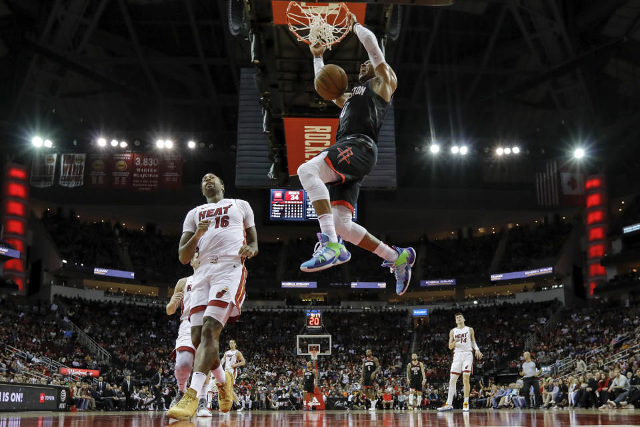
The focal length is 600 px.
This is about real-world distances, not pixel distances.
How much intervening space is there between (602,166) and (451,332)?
30467 mm

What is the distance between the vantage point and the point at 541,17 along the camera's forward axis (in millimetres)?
24875

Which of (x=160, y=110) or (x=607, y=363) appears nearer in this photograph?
(x=607, y=363)

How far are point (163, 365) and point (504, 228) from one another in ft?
94.9

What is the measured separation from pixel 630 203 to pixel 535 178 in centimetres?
707

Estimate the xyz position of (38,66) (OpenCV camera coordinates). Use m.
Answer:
(-13.05, -6.81, 27.70)

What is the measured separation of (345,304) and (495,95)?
23.2 m

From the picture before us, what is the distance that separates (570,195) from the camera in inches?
1421

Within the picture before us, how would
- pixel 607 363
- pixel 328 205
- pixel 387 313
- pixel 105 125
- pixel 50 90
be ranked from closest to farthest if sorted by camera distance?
pixel 328 205 → pixel 607 363 → pixel 50 90 → pixel 105 125 → pixel 387 313

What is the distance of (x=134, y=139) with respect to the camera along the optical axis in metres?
33.5

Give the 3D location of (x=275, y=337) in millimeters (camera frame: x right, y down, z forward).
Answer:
(-2968, 8323, 40031)

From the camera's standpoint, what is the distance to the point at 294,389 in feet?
91.3

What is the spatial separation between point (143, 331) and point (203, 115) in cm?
1453

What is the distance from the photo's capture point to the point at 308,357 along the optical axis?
35.8m

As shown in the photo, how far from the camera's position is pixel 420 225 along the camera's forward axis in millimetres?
49219

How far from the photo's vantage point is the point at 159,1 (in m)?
28.3

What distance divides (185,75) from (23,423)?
30747 mm

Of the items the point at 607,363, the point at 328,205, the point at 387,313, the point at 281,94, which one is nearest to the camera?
the point at 328,205

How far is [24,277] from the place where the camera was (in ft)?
124

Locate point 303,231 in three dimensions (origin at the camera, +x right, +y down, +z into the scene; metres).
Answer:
(-1.42, 1.47, 49.81)

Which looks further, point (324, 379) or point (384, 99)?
point (324, 379)

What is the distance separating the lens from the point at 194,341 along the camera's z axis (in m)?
6.77

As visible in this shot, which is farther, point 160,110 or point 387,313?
point 387,313
